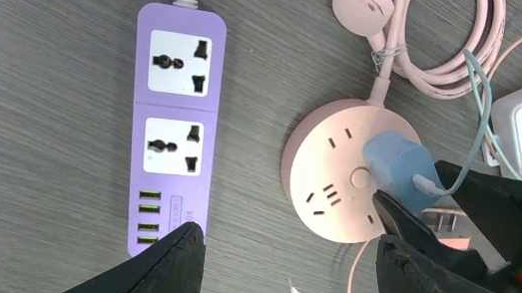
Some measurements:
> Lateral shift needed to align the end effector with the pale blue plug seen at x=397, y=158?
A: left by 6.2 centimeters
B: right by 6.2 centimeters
B
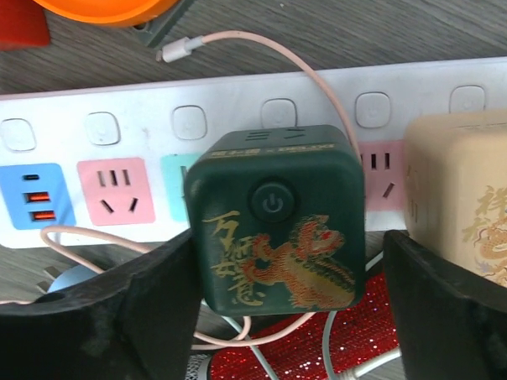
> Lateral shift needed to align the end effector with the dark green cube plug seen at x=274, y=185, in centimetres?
Left by 0.6 centimeters.
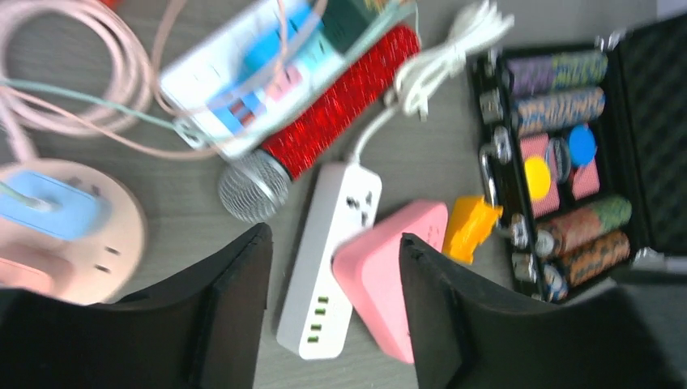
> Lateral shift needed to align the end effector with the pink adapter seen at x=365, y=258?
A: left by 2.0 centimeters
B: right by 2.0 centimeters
B
